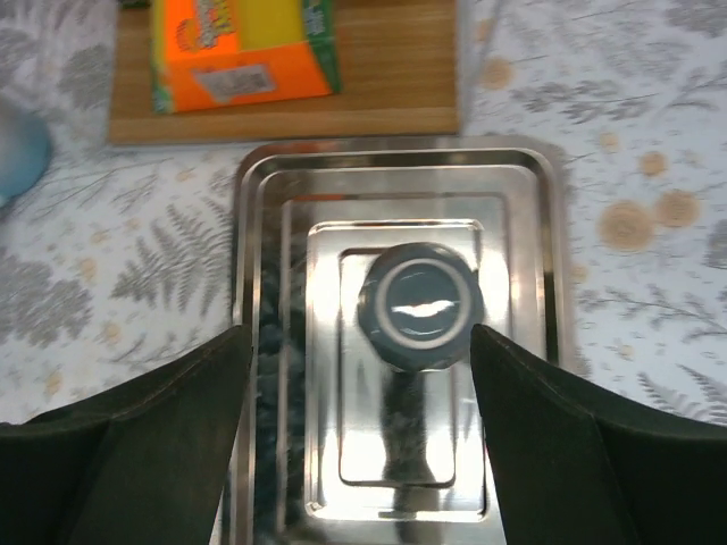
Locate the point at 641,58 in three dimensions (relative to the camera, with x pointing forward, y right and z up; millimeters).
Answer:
(353, 222, 176)

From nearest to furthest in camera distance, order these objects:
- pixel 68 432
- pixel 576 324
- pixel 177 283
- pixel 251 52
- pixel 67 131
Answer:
pixel 68 432
pixel 251 52
pixel 576 324
pixel 177 283
pixel 67 131

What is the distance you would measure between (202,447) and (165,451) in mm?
20

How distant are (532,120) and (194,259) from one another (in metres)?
0.293

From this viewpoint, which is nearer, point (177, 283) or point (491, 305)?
point (491, 305)

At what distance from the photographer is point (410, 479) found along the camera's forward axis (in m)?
0.327

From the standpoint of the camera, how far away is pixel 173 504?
0.295 ft

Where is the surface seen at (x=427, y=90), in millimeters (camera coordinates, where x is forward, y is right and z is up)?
(350, 50, 147)

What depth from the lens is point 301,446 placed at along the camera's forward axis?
336 mm

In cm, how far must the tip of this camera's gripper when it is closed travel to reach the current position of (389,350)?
9.0

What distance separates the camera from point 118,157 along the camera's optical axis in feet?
1.243

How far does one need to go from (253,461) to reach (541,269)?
261 mm

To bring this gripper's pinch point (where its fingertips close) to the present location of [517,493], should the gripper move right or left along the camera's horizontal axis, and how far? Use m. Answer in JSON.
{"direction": "right", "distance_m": 0.037}

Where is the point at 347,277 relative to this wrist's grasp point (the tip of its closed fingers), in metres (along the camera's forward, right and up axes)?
(0.200, -0.012, 0.019)

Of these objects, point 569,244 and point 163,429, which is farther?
point 569,244

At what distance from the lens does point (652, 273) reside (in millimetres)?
332

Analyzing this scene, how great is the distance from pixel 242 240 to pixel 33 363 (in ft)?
0.661

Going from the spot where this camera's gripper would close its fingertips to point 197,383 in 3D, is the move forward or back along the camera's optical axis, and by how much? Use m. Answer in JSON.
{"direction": "back", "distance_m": 0.047}

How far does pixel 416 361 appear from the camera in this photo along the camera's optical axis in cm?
23.2

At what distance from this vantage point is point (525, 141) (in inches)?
13.45

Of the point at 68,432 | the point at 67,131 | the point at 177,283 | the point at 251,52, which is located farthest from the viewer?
the point at 67,131

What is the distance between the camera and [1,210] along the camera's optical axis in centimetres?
38.1

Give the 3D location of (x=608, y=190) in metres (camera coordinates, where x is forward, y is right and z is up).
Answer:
(0.342, 0.189, 0.067)

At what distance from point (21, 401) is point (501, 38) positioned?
1.617ft

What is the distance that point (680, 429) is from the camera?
6.4 centimetres

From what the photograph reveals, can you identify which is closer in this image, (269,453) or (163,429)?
(163,429)

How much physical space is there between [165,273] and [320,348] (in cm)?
14.3
